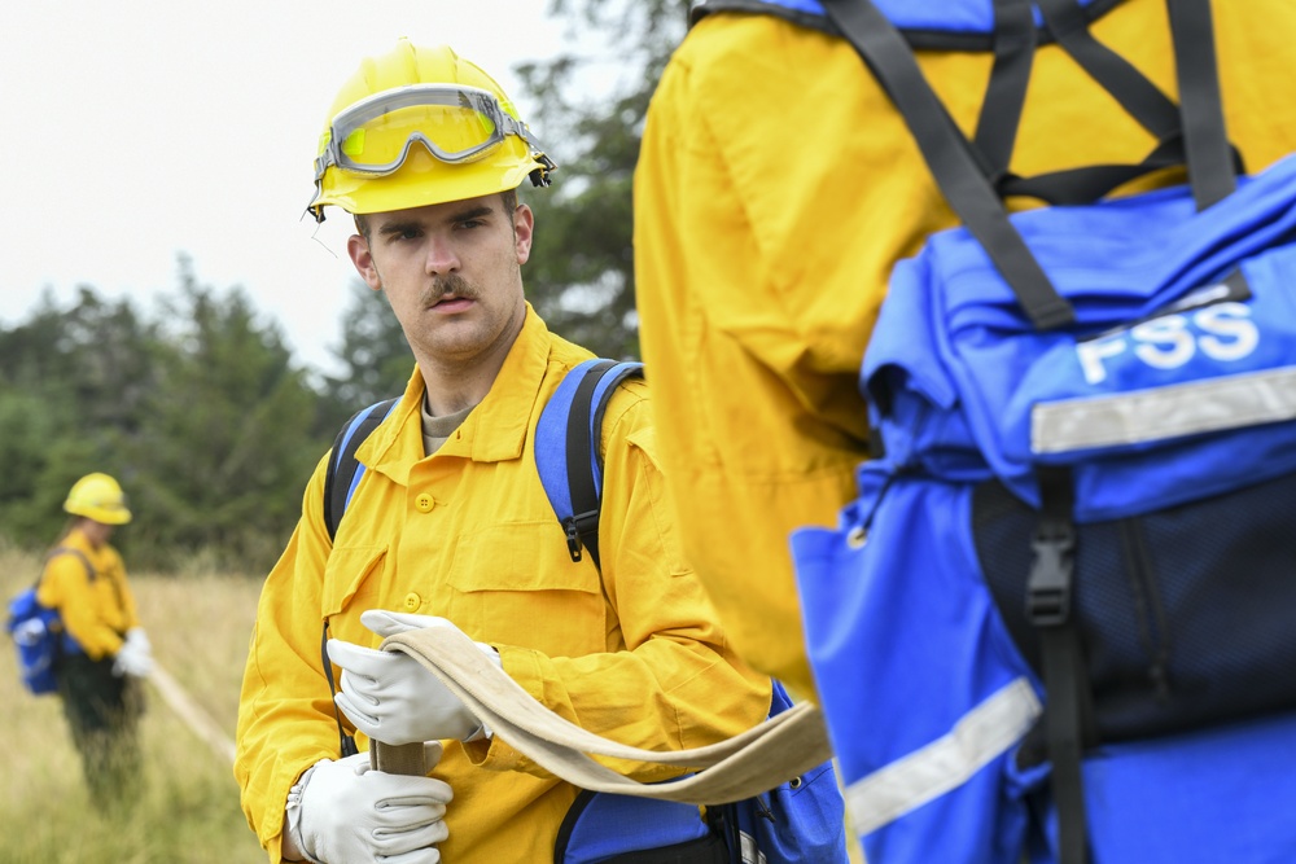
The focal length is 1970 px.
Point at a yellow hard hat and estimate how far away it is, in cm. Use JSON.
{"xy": [421, 136], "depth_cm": 215.4}
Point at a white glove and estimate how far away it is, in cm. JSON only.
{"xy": [399, 688], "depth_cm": 190.9}
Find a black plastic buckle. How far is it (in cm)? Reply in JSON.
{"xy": [1051, 577], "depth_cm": 132.5}
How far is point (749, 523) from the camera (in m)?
1.464
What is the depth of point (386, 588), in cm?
208.4
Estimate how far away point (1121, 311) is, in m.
1.366
